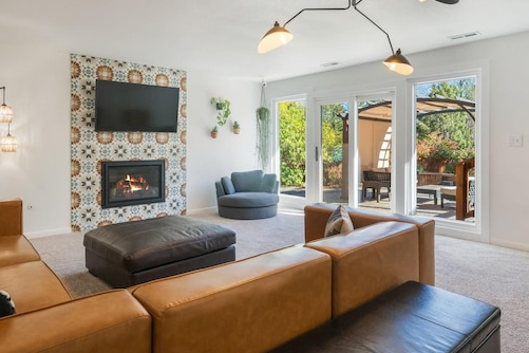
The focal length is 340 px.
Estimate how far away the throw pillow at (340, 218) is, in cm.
211.7
